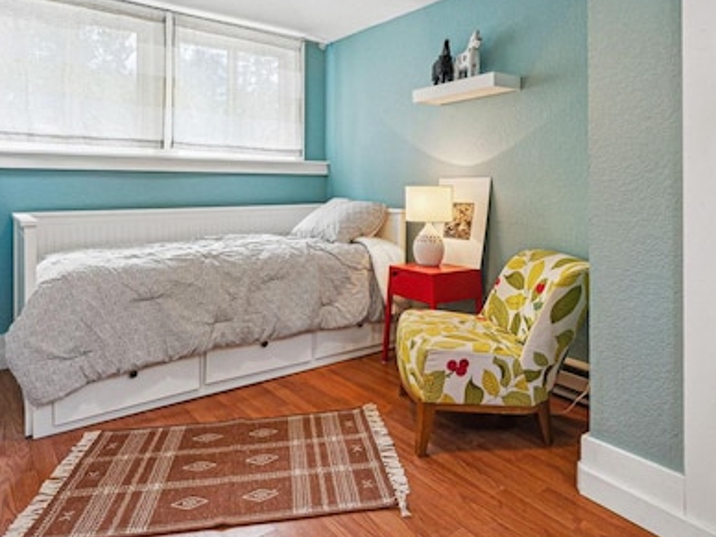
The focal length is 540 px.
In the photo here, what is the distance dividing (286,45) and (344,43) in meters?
0.47

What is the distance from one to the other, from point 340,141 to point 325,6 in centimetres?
113

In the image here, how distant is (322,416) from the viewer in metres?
2.57

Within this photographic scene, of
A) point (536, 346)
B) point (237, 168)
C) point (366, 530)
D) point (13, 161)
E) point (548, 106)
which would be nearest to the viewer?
point (366, 530)

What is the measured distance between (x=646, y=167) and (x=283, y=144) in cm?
325

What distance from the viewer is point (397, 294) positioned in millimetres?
3163

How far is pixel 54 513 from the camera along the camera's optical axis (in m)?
1.86

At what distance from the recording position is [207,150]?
4007 millimetres

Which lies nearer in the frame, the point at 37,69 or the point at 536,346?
the point at 536,346

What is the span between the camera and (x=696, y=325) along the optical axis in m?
1.48

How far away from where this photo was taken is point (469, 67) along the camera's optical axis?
9.90ft

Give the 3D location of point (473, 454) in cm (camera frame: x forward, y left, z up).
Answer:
(218, -46, -72)

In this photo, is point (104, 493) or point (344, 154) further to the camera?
point (344, 154)

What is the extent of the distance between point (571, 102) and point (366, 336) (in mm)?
1837

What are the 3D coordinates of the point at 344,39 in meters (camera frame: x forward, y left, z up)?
(4.25, 0.11, 1.89)

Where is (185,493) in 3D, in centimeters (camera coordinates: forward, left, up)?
(198, 58, -76)

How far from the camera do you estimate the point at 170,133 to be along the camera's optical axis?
150 inches

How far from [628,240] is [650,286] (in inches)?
6.2

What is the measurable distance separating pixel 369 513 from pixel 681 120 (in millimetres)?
1552

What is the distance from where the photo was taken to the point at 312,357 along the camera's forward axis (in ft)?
10.6

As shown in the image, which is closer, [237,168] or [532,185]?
[532,185]

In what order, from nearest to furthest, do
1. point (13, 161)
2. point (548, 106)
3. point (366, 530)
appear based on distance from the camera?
point (366, 530) → point (548, 106) → point (13, 161)

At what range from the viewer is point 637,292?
65.2 inches
